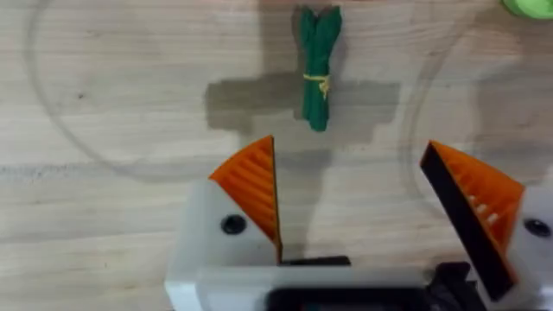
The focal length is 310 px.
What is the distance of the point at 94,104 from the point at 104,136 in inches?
1.13

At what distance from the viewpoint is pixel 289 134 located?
309 mm

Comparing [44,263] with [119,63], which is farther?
[44,263]

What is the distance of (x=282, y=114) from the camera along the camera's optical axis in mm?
302

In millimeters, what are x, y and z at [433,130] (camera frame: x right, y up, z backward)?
(164, 29, -325)

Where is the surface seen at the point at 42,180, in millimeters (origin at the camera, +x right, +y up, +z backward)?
(-217, -20, -295)

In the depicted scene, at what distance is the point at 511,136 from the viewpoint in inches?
13.26

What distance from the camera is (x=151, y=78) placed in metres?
0.279

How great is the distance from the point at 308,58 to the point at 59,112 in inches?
8.82

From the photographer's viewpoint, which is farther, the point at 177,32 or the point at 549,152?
the point at 549,152

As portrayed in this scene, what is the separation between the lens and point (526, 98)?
1.068 ft

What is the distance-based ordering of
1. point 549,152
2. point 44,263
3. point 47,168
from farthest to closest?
point 549,152 → point 44,263 → point 47,168

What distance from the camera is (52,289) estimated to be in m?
0.332

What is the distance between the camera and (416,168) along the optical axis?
0.335 metres

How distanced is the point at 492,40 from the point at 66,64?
391mm

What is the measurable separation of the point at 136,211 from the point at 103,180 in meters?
0.043

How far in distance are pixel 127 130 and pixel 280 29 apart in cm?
16.7

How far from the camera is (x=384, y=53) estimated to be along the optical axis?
11.68 inches

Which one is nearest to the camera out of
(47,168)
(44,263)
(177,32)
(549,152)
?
(177,32)

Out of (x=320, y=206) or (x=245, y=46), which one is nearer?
(x=245, y=46)

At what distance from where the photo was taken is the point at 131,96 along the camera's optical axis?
11.09 inches

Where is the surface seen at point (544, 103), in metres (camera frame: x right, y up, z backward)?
(0.284, 0.058, -0.330)

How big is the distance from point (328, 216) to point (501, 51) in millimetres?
236
